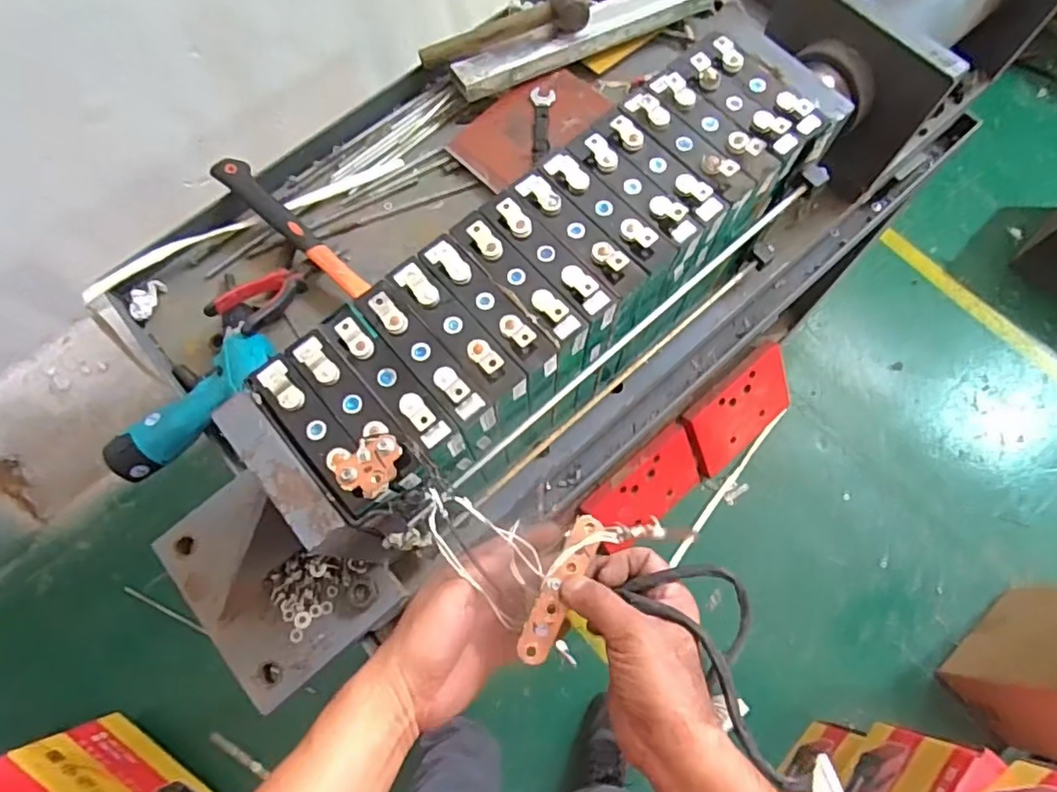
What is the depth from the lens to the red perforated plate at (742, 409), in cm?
135.1
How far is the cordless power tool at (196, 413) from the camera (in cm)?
69.1
